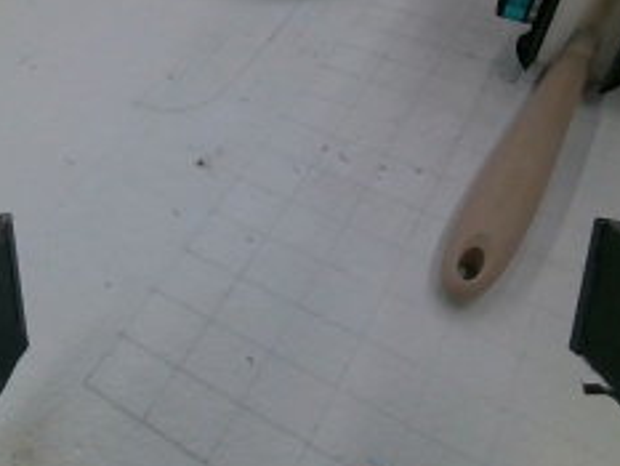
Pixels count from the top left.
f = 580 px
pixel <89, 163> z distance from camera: 235 millimetres
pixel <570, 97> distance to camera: 251 millimetres
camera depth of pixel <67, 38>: 284 millimetres
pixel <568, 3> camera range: 311 millimetres
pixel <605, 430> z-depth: 183 millimetres
